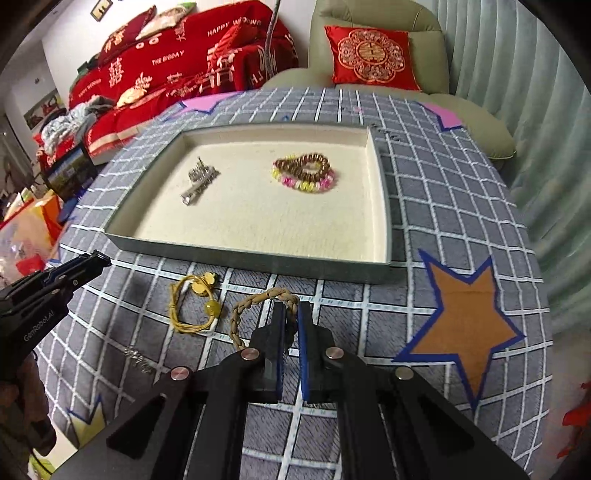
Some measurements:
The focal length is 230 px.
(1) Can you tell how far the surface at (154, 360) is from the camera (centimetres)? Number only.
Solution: 14.8
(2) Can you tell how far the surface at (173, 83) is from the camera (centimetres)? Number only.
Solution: 106.8
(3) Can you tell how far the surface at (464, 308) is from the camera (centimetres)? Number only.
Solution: 15.8
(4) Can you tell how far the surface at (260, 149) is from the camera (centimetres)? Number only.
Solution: 29.7
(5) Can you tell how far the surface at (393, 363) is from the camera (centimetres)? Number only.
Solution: 14.1
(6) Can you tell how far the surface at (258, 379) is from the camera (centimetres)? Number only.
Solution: 6.3
